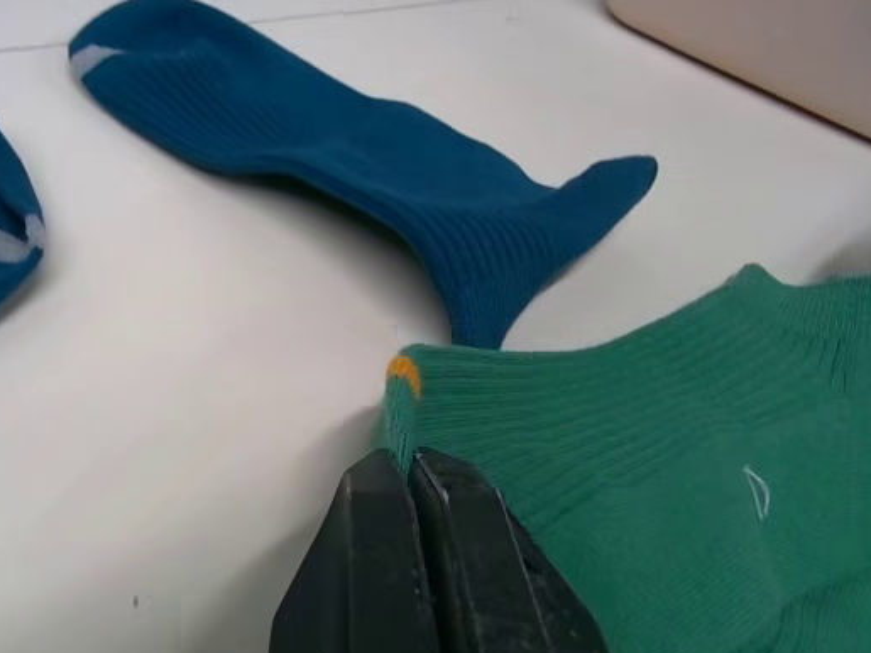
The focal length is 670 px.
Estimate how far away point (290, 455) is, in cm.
14.0
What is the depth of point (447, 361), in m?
0.135
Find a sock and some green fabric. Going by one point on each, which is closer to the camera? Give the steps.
Sock: at (176, 68), depth ~ 21.7 cm
Green fabric: at (690, 464), depth ~ 14.3 cm
Compare the depths: 14.3 < 21.7
Closer to the camera: green fabric
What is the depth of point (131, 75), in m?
0.211
